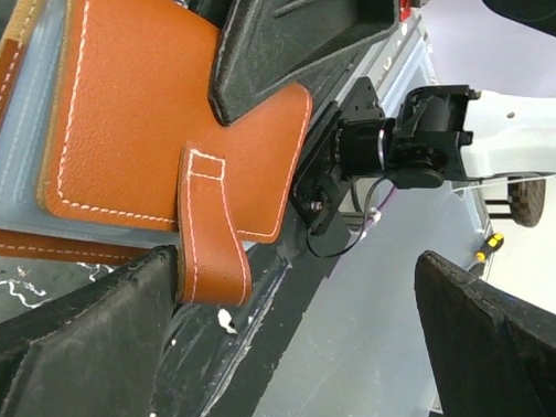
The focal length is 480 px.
| the point at (244, 180)-the point at (309, 345) closer to camera | The point at (244, 180). |
| depth reading for the point at (88, 244) | 14.5 cm. |
| nearest pick (the point at (121, 12), the point at (538, 168)) | The point at (121, 12). |
| the point at (538, 193) vs the point at (186, 158) closest | The point at (186, 158). |
| dist the point at (121, 12) to the point at (538, 193) | 190.1 cm. |
